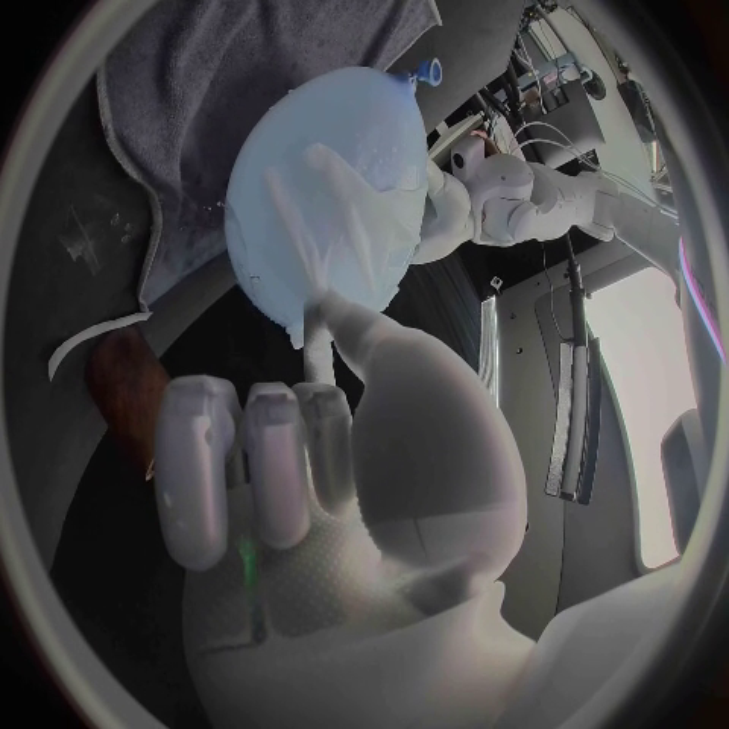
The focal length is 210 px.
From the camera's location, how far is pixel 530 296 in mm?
1832

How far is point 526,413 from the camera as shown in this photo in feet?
4.271

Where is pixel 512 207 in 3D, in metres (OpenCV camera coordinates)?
(0.202, -0.165, 0.194)

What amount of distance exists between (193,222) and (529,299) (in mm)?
2746

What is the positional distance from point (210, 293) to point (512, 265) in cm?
293.9

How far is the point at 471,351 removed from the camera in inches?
75.32

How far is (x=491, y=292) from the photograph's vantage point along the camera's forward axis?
237.2 centimetres

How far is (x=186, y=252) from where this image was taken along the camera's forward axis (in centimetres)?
15.8

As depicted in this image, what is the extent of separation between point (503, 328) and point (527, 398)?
866 mm

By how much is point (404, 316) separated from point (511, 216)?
1.069 metres

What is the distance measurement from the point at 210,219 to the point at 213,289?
5.56 inches

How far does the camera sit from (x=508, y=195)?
0.188 metres

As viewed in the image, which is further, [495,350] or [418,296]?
[495,350]

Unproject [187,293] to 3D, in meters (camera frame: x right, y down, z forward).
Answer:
(-0.230, -0.076, 0.212)

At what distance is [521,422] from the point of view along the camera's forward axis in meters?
1.297

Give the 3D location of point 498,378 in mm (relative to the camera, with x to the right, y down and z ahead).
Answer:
(1353, 115, 1711)

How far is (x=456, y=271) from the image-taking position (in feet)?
6.897

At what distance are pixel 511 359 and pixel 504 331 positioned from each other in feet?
1.217

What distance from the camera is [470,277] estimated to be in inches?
95.25
